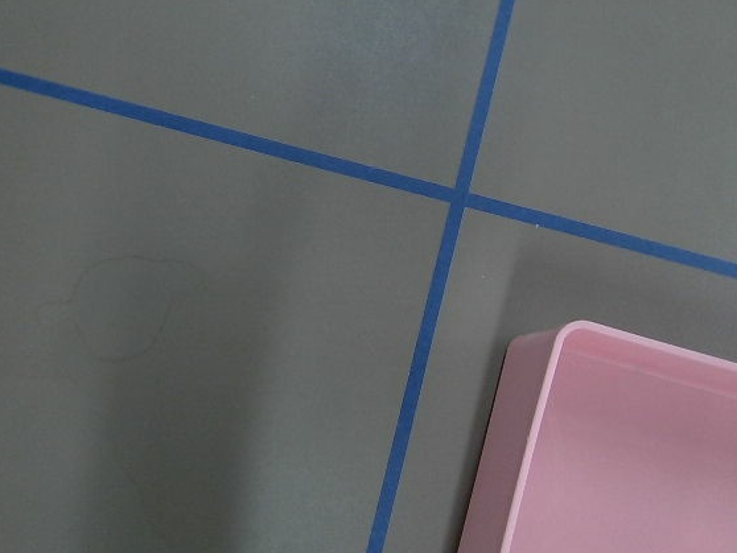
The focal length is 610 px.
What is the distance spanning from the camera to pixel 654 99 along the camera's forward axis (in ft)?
1.418

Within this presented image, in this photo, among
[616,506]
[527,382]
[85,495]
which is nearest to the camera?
[527,382]

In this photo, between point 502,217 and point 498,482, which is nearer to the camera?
point 498,482

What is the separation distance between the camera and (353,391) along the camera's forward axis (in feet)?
1.319

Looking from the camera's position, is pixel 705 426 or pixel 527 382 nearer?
pixel 527 382

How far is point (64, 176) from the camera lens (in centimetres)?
39.4

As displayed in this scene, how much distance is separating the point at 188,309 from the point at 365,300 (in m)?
0.116

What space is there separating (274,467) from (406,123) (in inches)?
9.64

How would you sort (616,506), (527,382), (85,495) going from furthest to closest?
(616,506) → (85,495) → (527,382)

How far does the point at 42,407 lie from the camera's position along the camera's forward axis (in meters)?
0.385

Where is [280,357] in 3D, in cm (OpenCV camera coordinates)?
(-5.8, 5.3, 39.9)

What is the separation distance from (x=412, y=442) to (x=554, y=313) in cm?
12.9

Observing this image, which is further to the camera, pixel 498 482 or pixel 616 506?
pixel 616 506

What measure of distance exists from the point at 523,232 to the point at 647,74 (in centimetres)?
14.6

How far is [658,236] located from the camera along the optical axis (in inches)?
16.77

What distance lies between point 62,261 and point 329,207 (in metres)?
0.176

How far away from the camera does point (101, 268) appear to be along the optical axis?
15.47 inches

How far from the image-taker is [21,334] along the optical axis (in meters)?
0.387

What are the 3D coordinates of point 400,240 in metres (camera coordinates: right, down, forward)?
(0.022, -0.024, 0.410)

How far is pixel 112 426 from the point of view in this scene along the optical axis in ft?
1.273

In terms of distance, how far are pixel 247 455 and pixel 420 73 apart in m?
0.281

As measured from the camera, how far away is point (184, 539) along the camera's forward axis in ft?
1.271

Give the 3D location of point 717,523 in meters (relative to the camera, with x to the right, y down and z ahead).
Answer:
(0.234, 0.166, 0.415)
